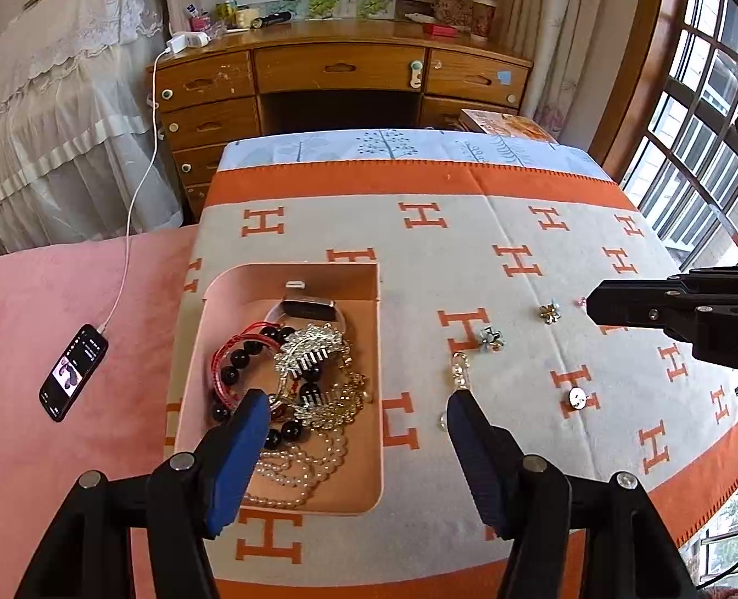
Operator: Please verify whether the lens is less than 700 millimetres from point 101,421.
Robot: yes
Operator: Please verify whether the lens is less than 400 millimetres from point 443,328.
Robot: yes
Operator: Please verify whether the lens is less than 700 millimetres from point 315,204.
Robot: yes
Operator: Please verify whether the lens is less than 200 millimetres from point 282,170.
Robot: no
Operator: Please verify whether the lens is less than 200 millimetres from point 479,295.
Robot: no
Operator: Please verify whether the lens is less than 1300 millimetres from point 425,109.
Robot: yes
